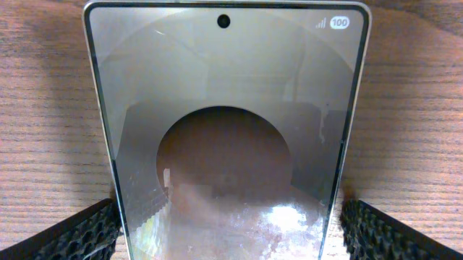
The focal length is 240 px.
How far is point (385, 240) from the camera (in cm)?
7.4
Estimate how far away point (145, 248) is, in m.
0.095
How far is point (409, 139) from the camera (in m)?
0.086
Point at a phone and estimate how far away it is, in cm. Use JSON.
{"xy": [227, 76], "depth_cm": 7.2}
